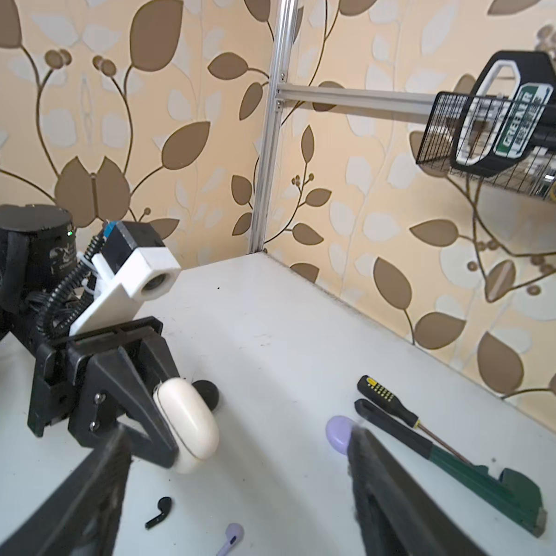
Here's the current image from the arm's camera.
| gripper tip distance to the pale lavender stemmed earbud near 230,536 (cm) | 30.6 |
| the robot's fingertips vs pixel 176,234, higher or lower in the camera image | lower |
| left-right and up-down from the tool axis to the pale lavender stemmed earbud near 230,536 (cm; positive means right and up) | (-0.6, -28.6) |
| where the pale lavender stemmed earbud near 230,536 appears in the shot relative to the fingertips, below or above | below |
